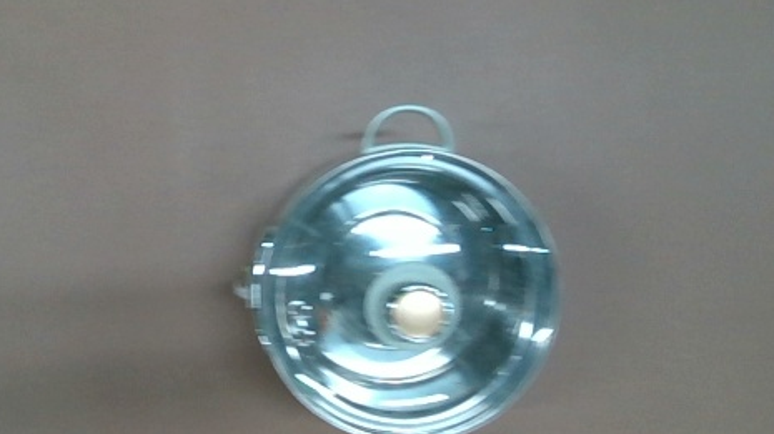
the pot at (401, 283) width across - 251 mm
